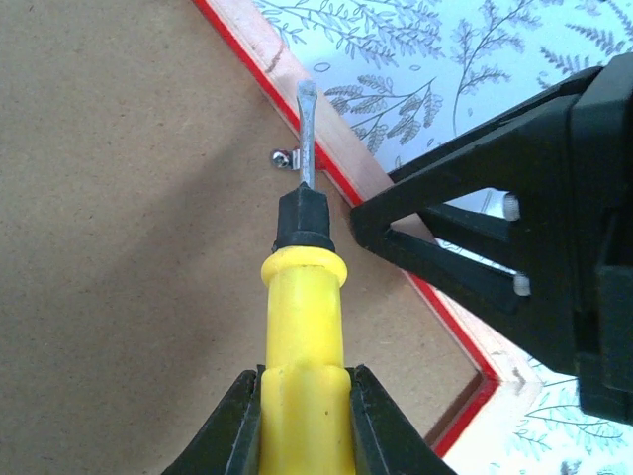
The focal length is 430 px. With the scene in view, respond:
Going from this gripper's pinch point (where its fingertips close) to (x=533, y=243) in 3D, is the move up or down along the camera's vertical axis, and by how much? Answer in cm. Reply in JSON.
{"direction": "up", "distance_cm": 3.3}

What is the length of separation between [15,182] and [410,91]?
6.30 inches

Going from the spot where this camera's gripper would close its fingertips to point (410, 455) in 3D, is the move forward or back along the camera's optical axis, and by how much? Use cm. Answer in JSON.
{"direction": "back", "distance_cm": 3.8}

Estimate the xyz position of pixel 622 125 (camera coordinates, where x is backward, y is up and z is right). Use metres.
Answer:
(-0.081, 0.021, 0.056)

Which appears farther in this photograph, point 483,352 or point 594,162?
point 483,352

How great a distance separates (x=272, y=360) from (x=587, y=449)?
185mm

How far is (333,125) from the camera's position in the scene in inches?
6.14

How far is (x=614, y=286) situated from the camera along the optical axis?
77 millimetres

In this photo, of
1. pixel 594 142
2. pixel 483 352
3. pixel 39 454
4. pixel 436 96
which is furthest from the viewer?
pixel 436 96

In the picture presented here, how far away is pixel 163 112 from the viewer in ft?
0.47

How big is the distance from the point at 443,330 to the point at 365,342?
3.5cm

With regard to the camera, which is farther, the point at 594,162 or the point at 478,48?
the point at 478,48

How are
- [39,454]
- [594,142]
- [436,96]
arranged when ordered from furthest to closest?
1. [436,96]
2. [39,454]
3. [594,142]

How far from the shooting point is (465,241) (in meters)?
0.16

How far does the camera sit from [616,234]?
3.23 inches

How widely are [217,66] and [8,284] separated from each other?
0.321 ft

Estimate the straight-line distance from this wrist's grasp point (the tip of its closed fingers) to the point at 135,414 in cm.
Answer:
6.1

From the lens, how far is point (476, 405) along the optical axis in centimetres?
16.4

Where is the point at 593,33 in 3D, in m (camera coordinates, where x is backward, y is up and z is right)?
(-0.251, 0.117, 0.159)

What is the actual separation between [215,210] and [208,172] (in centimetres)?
1.3

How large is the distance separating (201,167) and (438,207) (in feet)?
0.29

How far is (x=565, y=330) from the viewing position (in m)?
0.10

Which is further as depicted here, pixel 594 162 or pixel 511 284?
pixel 511 284

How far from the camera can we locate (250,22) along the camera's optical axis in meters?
0.15

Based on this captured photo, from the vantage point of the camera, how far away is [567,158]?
88mm

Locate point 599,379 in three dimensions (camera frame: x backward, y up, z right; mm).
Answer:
(-98, -32, 63)

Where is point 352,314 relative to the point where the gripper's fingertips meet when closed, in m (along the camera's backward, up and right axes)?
(-0.060, 0.007, 0.015)
